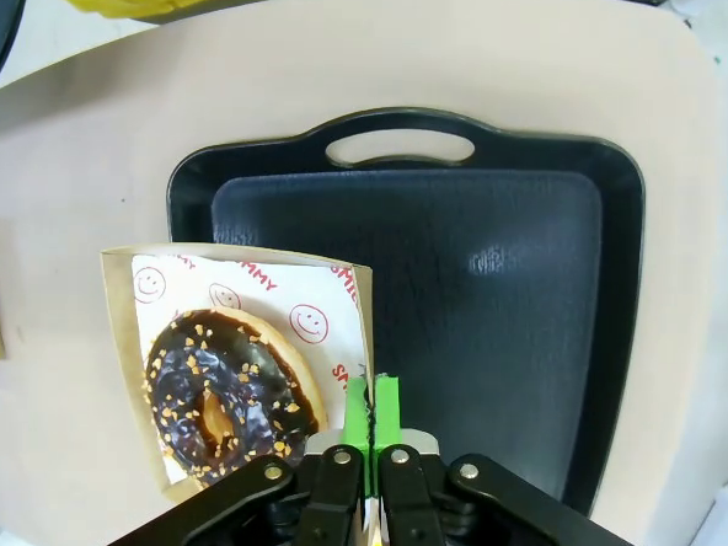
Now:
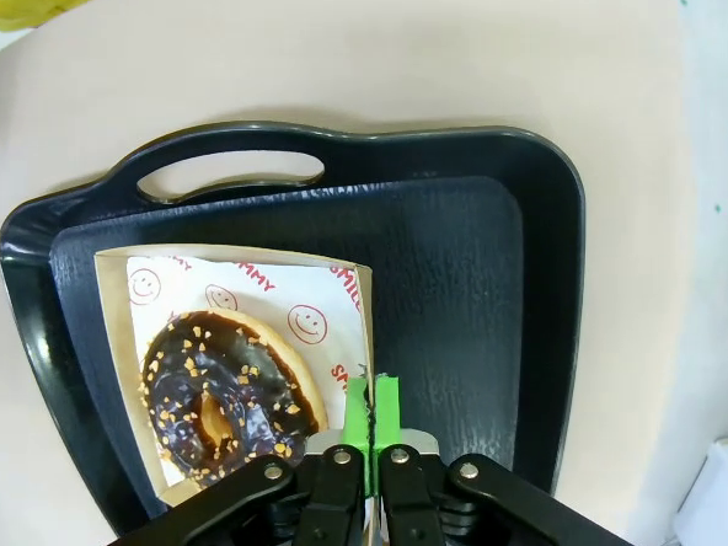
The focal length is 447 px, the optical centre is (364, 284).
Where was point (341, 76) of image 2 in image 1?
[484, 93]
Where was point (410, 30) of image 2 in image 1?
[532, 67]
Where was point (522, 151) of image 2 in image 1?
[606, 156]
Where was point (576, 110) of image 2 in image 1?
[638, 134]
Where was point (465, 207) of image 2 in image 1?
[563, 194]
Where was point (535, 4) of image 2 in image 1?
[615, 58]
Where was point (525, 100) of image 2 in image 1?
[606, 124]
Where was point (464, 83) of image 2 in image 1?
[566, 108]
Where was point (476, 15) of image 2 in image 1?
[576, 62]
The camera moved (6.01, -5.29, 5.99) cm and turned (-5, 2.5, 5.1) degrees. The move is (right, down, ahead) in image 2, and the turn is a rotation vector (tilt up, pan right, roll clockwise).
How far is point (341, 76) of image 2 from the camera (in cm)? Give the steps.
Match in image 1: (484, 93)
Lens distortion: too large to triangulate
Depth ≈ 17.7 cm
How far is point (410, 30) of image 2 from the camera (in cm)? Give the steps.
Match in image 1: (532, 67)
Lens distortion: too large to triangulate
Depth ≈ 16.9 cm
